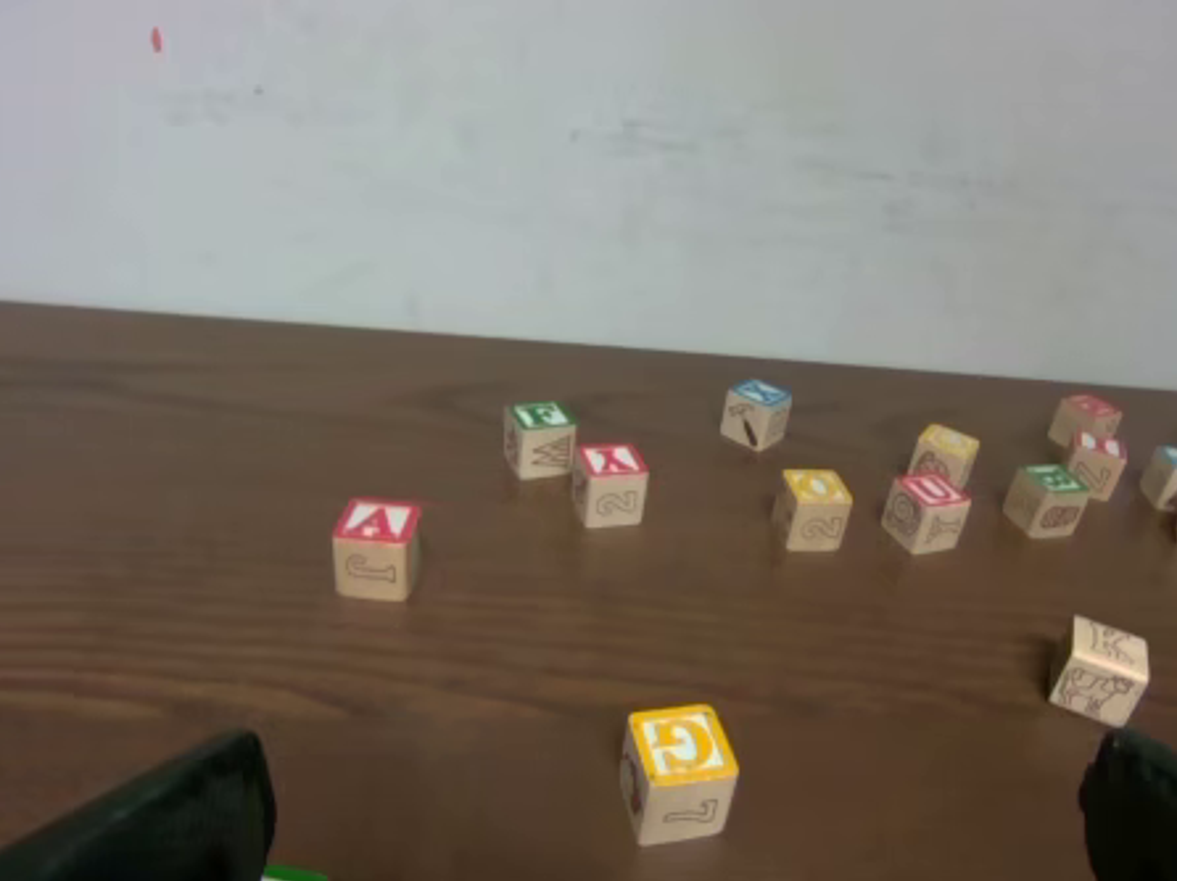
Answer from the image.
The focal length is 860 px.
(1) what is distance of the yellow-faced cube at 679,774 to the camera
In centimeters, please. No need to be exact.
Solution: 27cm
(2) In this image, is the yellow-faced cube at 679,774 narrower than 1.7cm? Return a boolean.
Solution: false
